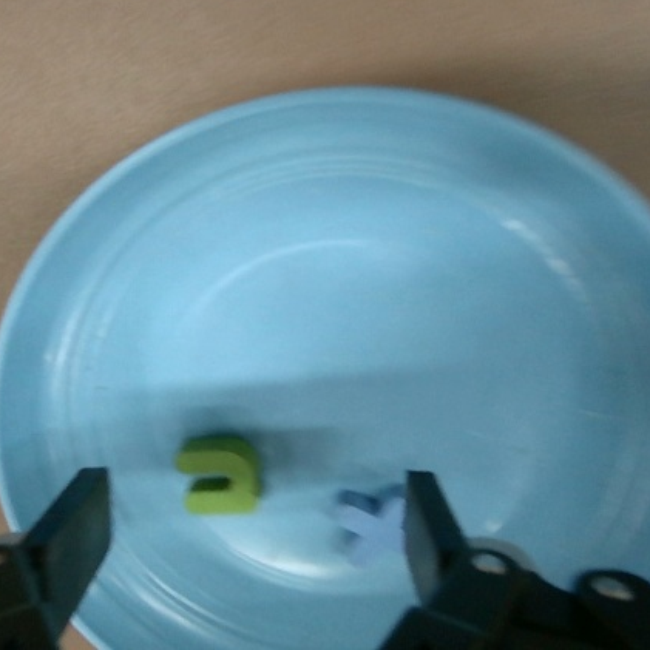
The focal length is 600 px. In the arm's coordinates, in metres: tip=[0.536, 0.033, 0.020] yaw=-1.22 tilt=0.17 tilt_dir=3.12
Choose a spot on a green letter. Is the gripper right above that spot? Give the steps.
Green letter: at (221, 473)
Where the gripper would land: (263, 473)
Gap right in the picture: about -0.012 m
Gap up in the picture: about 0.001 m
Picture right, in the arm's axes = (cos(yaw), sin(yaw)) = (cos(-1.22), sin(-1.22)) = (0.344, -0.939)
Picture up, in the arm's axes = (-sin(yaw), cos(yaw)) = (0.939, 0.344)
Move = gap right * picture right + gap up * picture up = -0.012 * (0.344, -0.939) + 0.001 * (0.939, 0.344) = (-0.003, 0.012) m
Goal = tip + move = (0.536, 0.033) + (-0.003, 0.012) = (0.533, 0.045) m
Distance to move = sqrt((-0.003)^2 + 0.012^2) = 0.012 m
Lined up (within 0.02 m)? 0.012 < 0.02, so yes
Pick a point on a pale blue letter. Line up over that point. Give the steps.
Pale blue letter: at (368, 522)
Where the gripper would land: (263, 473)
Gap right in the picture: about 0.032 m
Gap up in the picture: about -0.015 m
Picture right, in the arm's axes = (cos(yaw), sin(yaw)) = (cos(-1.22), sin(-1.22)) = (0.344, -0.939)
Picture up, in the arm's axes = (-sin(yaw), cos(yaw)) = (0.939, 0.344)
Move = gap right * picture right + gap up * picture up = 0.032 * (0.344, -0.939) + (-0.015) * (0.939, 0.344) = (-0.003, -0.035) m
Goal = tip + move = (0.536, 0.033) + (-0.003, -0.035) = (0.533, -0.002) m
Distance to move = sqrt((-0.003)^2 + (-0.035)^2) = 0.035 m
Lined up already (within 0.02 m)? 0.035 >= 0.02, so no
